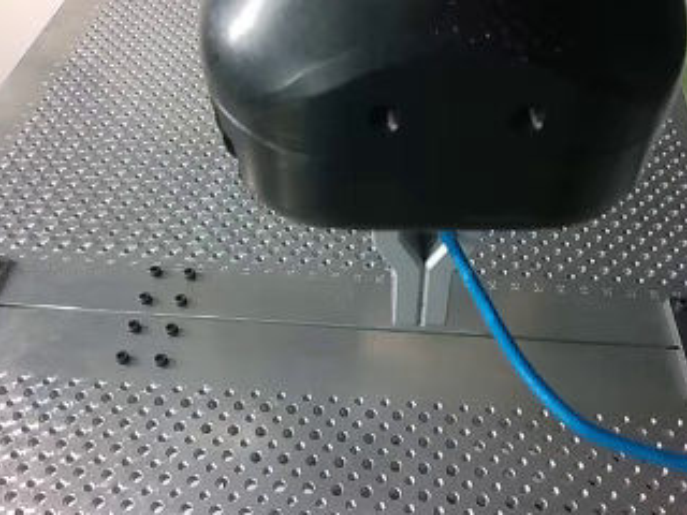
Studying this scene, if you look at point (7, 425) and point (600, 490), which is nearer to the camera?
point (600, 490)

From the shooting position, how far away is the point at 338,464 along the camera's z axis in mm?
463

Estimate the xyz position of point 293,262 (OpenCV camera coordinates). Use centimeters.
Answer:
(-4.5, 0.5, 59.0)

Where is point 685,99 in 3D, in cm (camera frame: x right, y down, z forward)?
(39.9, -18.4, 75.2)

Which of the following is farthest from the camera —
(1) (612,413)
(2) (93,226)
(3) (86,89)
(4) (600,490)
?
(3) (86,89)

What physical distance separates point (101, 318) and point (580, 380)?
39.2cm

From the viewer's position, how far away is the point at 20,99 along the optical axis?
0.76 meters

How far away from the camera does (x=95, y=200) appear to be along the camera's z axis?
0.65 meters

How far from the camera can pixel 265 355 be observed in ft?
1.72

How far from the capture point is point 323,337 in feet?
1.75

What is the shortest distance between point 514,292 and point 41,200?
455 mm

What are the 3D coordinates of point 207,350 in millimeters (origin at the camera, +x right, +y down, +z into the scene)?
(-109, 75, 527)

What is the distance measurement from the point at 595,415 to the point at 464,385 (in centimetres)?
10.0

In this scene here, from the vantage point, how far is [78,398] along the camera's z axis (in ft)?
1.65

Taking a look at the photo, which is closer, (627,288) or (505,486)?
(505,486)

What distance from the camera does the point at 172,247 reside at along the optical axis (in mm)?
604

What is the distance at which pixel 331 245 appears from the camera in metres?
0.60

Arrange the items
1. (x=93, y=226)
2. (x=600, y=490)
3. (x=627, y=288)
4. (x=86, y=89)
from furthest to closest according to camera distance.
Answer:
1. (x=86, y=89)
2. (x=93, y=226)
3. (x=627, y=288)
4. (x=600, y=490)

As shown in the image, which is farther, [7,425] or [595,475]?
[7,425]

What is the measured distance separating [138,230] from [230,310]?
13.5 centimetres

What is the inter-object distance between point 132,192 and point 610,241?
18.23 inches

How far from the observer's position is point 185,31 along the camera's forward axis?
0.86 metres

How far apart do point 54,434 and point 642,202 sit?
22.02 inches
